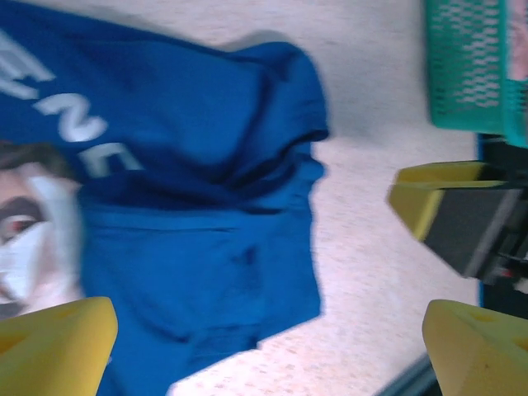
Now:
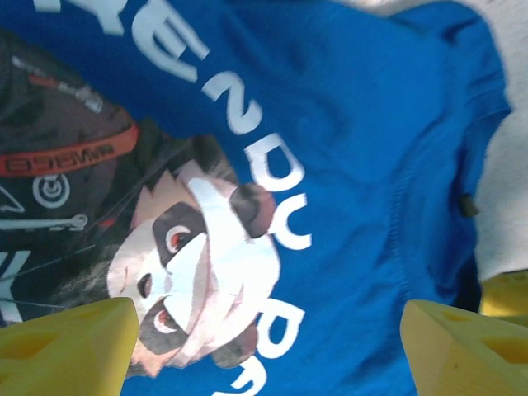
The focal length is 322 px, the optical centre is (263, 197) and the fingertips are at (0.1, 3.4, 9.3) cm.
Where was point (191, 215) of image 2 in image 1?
[34, 207]
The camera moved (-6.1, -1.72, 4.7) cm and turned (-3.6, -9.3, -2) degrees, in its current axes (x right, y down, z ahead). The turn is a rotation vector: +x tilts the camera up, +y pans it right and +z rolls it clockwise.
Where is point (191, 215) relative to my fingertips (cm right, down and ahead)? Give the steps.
Same point in image 1: (34, 207)
Lens distortion: small
With the camera's turn undone = (34, 207) rotated by (3.6, 9.3, 2) degrees = (105, 180)
Shift in x = 105 - 191 = -86 px
Pixels from centre = 105 - 263 = -158 px
Depth = (focal length * move right - pixels from centre * move ahead) / shift = (322 * (-6.1) - (-158) * 4.7) / (-86) = (-1964.2 - (-742.6)) / (-86) = -1221.6 / (-86) = 14.2 cm
Right of the camera = (x - centre x) * depth / focal length = (191 - 263) * 14.2 / 322 = -3.2 cm
Down from the camera = (y - centre y) * depth / focal length = (215 - 197) * 14.2 / 322 = 0.8 cm
Offset = (right, down, depth) - fingertips = (-3.2, 0.8, 14.2) - (0.1, 3.4, 9.3) = (-3.3, -2.6, 4.9) cm
Between the fingers? no
